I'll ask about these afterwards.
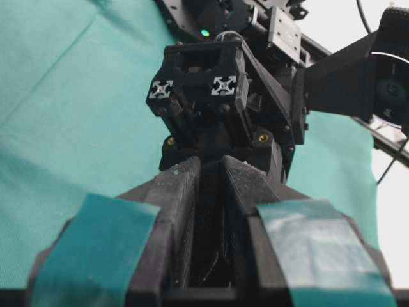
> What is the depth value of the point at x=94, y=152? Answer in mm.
The camera is 440 millimetres from the point at x=94, y=152.
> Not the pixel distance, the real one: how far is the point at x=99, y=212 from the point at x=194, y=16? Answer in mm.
Straight line: 554 millimetres.
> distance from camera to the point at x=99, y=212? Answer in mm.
The camera is 88 millimetres from the point at x=99, y=212.
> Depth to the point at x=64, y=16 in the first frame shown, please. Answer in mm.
509 millimetres, roughly.
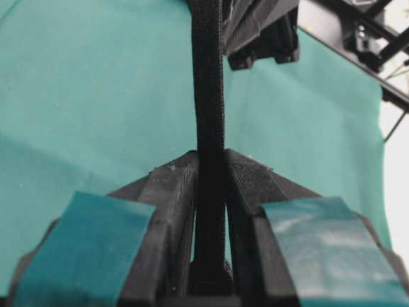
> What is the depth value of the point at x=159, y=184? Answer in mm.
Close to 108 millimetres.
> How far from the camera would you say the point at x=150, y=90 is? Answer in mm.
Close to 496 millimetres.
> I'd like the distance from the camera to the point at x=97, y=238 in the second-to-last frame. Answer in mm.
Estimated at 79 millimetres.
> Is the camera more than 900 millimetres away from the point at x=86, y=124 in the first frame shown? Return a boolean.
False
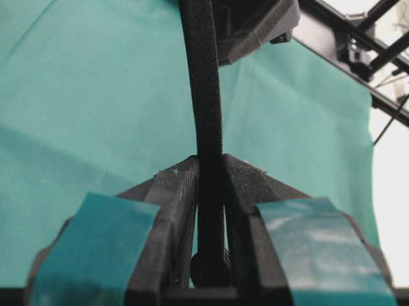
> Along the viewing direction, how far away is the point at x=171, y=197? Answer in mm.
Looks like 100 millimetres.
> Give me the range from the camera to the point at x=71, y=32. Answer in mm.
Maybe 477 millimetres.
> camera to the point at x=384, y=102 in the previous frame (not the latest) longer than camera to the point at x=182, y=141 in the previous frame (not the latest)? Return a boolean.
True
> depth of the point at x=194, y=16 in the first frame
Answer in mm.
I'd estimate 599 millimetres.
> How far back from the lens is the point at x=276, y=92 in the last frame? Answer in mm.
Its depth is about 620 millimetres.
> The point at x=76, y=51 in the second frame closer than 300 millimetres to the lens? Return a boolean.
False
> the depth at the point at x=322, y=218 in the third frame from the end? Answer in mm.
That's 86 millimetres.
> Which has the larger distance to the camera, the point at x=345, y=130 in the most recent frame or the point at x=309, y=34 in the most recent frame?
That would be the point at x=309, y=34 in the most recent frame.
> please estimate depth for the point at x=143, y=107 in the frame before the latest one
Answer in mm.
Its depth is about 478 millimetres.
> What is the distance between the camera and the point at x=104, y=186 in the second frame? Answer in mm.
Estimated at 402 millimetres.
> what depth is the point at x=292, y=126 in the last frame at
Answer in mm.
About 598 millimetres from the camera.
